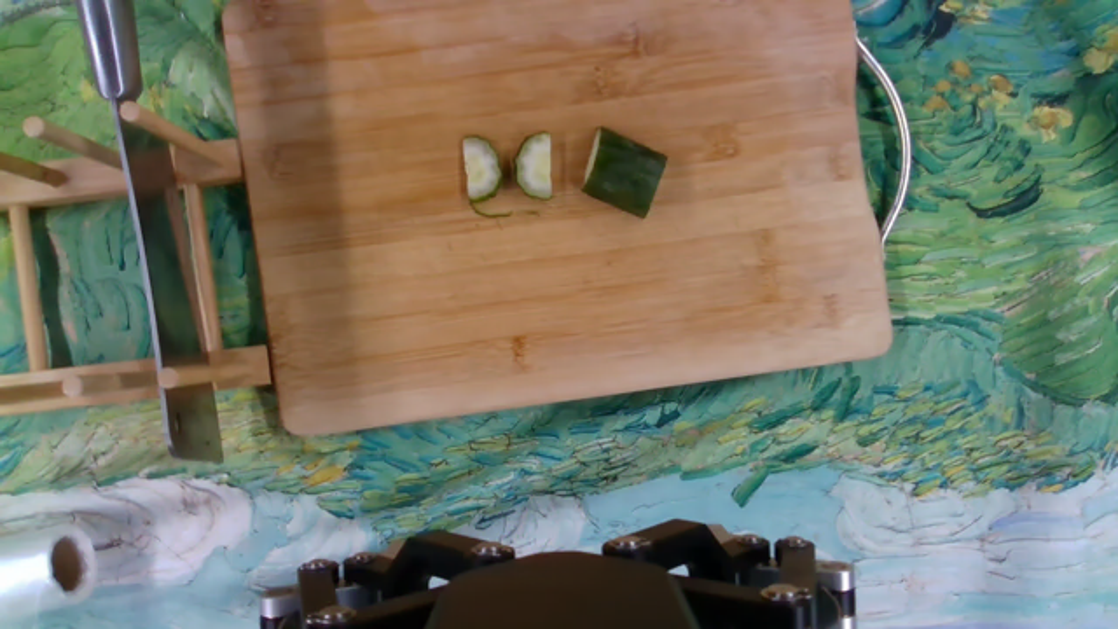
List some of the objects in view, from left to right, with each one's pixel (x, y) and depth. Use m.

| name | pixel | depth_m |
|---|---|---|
| wooden rack | [27, 186] | 0.423 |
| plastic wrap roll | [49, 568] | 0.413 |
| knife | [191, 425] | 0.373 |
| wooden cutting board | [388, 301] | 0.429 |
| cucumber slice | [481, 159] | 0.426 |
| cucumber slice | [533, 159] | 0.422 |
| cucumber slice | [622, 173] | 0.412 |

